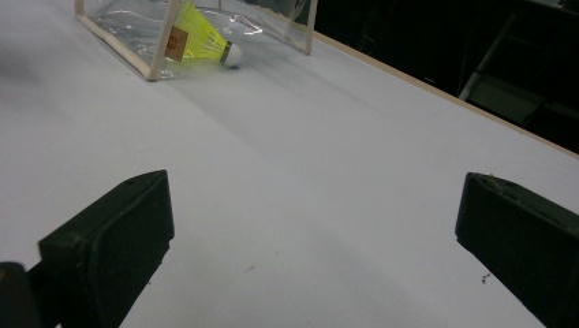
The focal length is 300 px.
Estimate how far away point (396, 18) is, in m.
1.704
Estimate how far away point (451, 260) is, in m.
0.203
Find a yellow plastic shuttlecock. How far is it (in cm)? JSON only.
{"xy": [205, 45], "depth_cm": 34.2}
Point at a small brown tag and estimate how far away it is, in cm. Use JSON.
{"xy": [178, 37], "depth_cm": 29.8}
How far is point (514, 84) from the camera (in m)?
1.344
